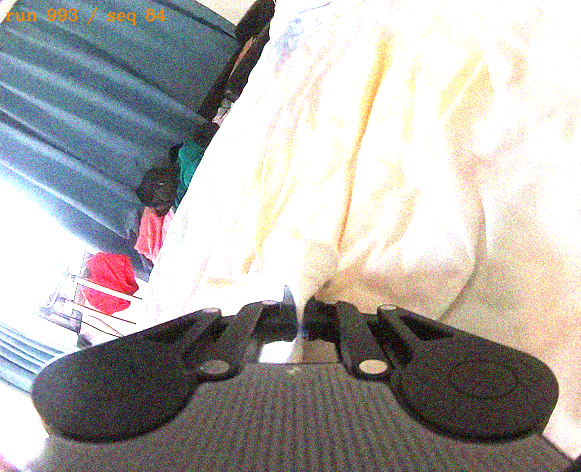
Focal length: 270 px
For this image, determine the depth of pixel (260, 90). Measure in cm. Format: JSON {"estimate_cm": 49.1}
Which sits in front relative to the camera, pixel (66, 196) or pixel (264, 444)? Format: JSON {"estimate": "pixel (264, 444)"}
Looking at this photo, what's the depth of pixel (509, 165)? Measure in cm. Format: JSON {"estimate_cm": 11.4}
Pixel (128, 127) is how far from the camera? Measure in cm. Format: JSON {"estimate_cm": 123.8}
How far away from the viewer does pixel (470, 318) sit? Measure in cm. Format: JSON {"estimate_cm": 11.0}
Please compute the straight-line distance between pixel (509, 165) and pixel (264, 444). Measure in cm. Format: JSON {"estimate_cm": 16.4}
